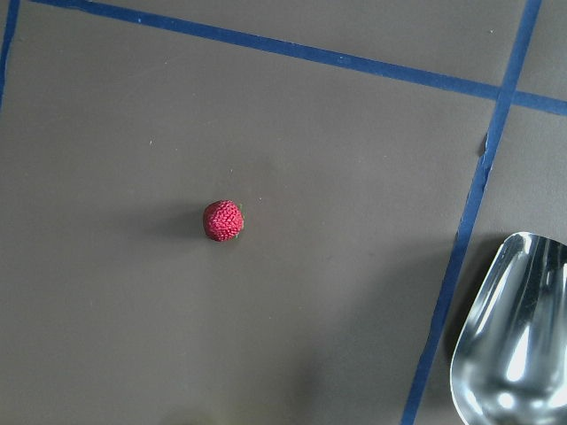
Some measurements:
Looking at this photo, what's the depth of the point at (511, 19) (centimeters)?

Roughly 29 centimeters.

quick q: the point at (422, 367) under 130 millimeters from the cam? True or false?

False.

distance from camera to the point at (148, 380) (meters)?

Roughly 0.35 meters.

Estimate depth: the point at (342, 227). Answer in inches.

Roughly 12 inches.

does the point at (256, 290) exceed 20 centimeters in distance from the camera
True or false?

True.

